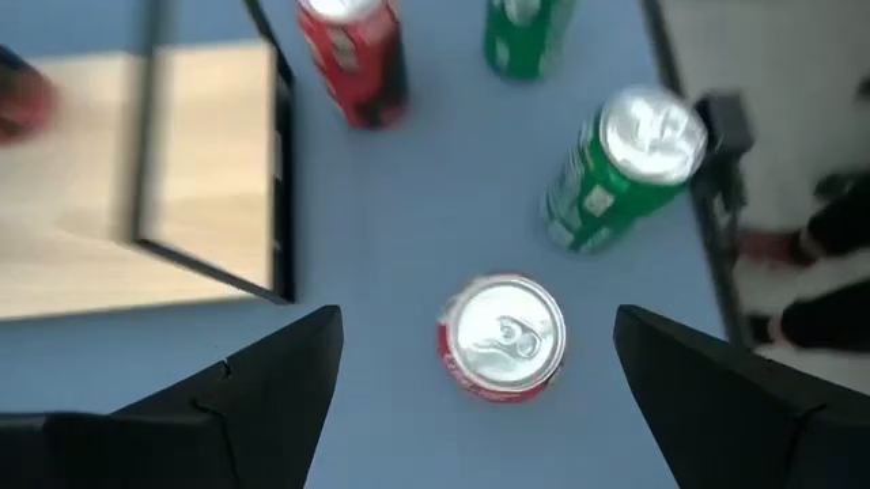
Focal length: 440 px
In the camera image, the red canned beverage at pixel (351, 29) is present on which side of the green can at pixel (635, 155): left or right?
left

If we want the red canned beverage at pixel (351, 29) and the green can at pixel (635, 155) less likely to touch, which way should the red canned beverage at pixel (351, 29) be nudged sideways in the picture, right or left?
left

With y measured upward from the image's bottom edge, which of the green can at pixel (635, 155) or the red canned beverage at pixel (351, 29) comes first when sorting by y ascending?
the green can

If the robot collected items in top-down order as shown in the photo, which of the green can at pixel (635, 155) or the red canned beverage at pixel (351, 29) would be collected later?
the green can

